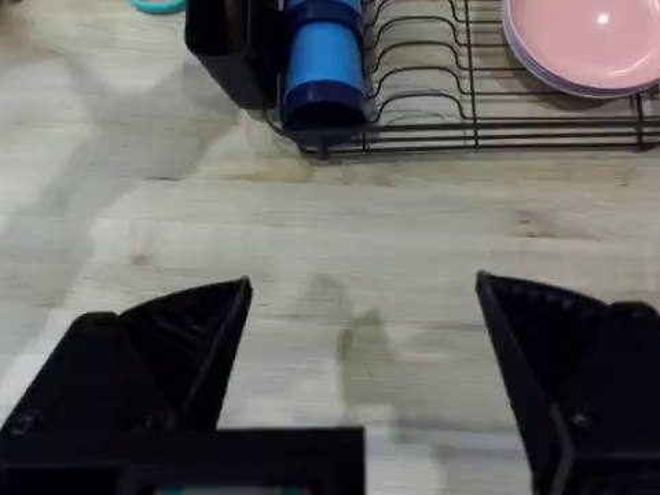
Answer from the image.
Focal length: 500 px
Please report the distance between the lens and pixel x=422, y=139. A rough figure will do. ~50cm
Depth estimate for pixel x=151, y=70, please. A rough figure will do. ~55cm
How far away does pixel x=530, y=134 sit from the point where this was shot? A rough figure will do. ~49cm
Could you estimate how far pixel x=520, y=245 is from the camera? A rough figure will do. ~47cm
Need depth of pixel x=435, y=32 from the camera. A rough figure will do. ~53cm
does pixel x=641, y=110 exceed 20cm in distance from the camera Yes
